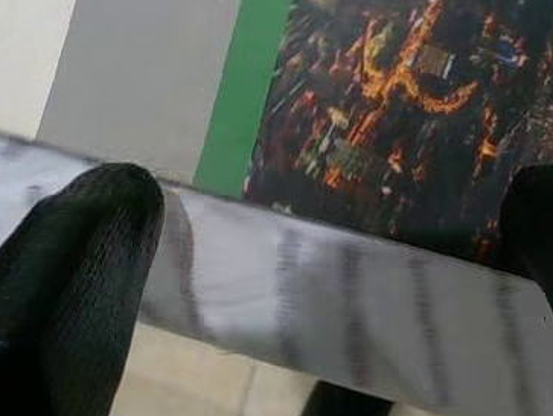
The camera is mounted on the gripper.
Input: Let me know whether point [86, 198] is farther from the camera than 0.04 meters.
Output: Yes
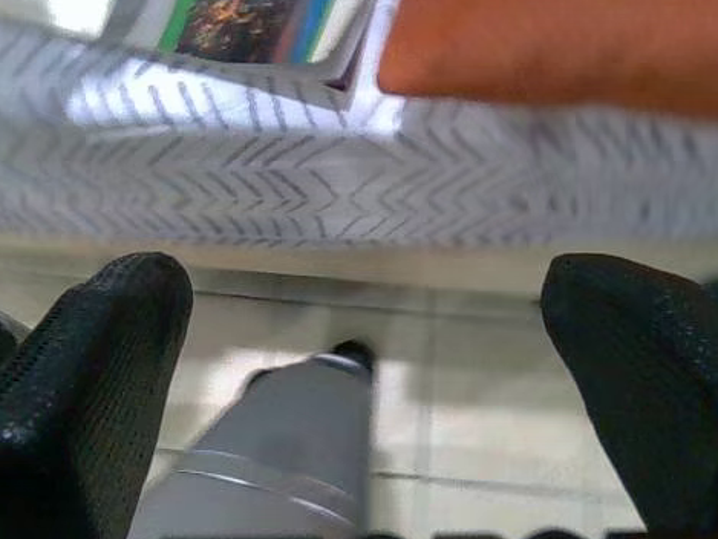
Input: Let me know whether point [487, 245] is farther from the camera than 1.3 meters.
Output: No
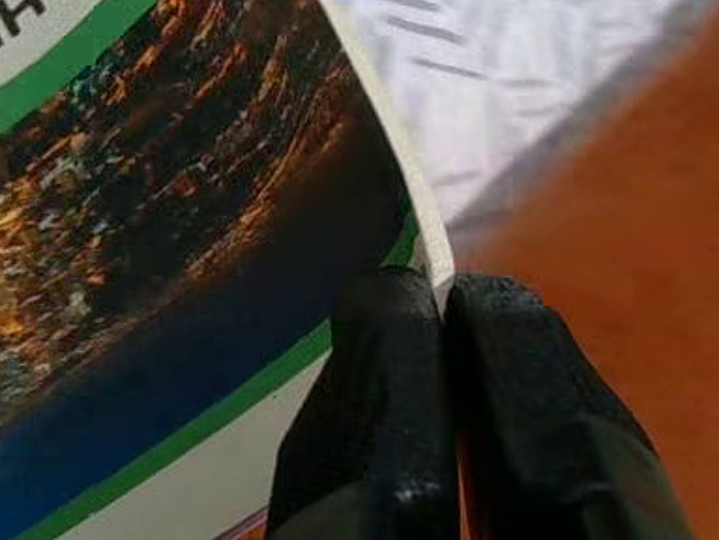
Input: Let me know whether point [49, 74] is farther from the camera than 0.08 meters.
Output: Yes
